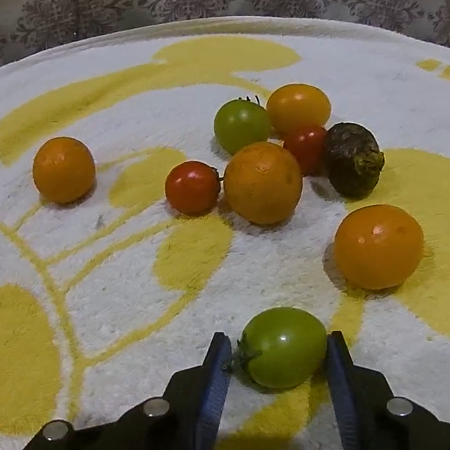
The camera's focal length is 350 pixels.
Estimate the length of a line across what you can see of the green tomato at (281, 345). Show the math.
Real span ≈ 3.0 cm
Endpoints: (277, 392), (286, 306)
Span in the image = sqrt((286 - 277)^2 + (392 - 306)^2) = 86 px
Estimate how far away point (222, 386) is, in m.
0.105
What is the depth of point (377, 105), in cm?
25.8
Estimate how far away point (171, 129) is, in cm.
21.6
